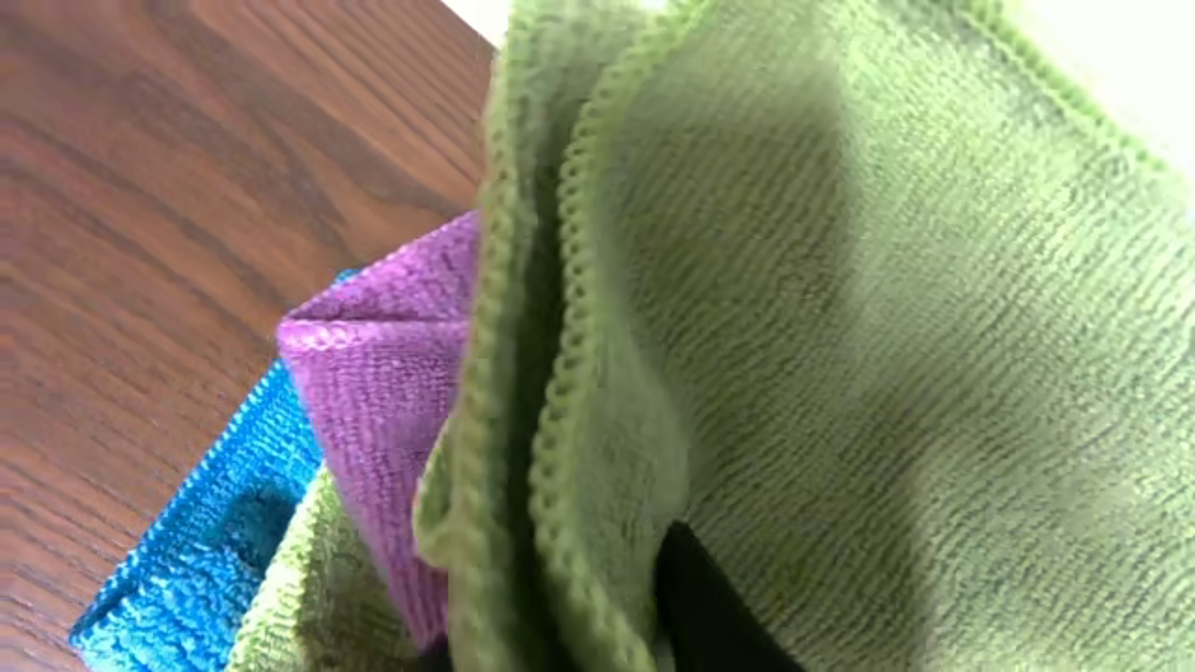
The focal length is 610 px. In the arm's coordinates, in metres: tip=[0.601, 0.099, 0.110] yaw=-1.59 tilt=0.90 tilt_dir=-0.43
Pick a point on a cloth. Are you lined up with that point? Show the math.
Cloth: pixel (159, 622)
Where the gripper would land, going straight down: (437, 550)
Gap right in the picture ≈ -0.062 m
Gap up in the picture ≈ -0.013 m
Picture right, in the arm's axes = (cos(yaw), sin(yaw)) = (cos(-1.59), sin(-1.59)) = (-0.019, -1.000)
Picture up, in the arm's axes = (-sin(yaw), cos(yaw)) = (1.000, -0.019)
Move = gap right × picture right + gap up × picture up = -0.062 × (-0.019, -1.000) + (-0.013) × (1.000, -0.019) = (-0.012, 0.062) m
Target = tip + move = (0.601, 0.099) + (-0.012, 0.062) = (0.589, 0.161) m
Length of the move = √((-0.012)² + 0.062²) = 0.063 m
Lined up (within 0.02 m)? 0.063 ≥ 0.02, so no
